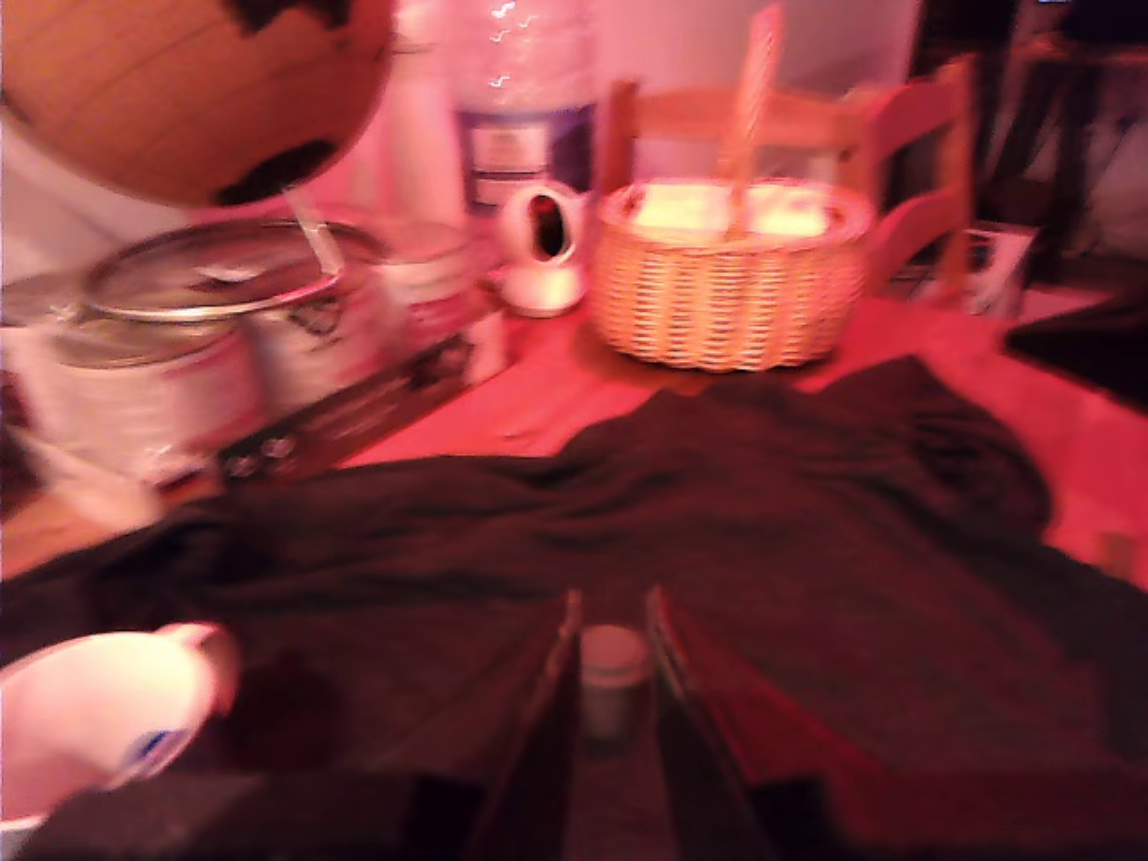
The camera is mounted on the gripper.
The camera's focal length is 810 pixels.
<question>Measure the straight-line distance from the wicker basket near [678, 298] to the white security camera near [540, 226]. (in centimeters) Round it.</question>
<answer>around 20 cm</answer>
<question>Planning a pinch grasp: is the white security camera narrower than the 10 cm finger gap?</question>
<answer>yep</answer>
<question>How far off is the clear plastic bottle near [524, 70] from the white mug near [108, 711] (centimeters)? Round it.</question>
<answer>around 63 cm</answer>
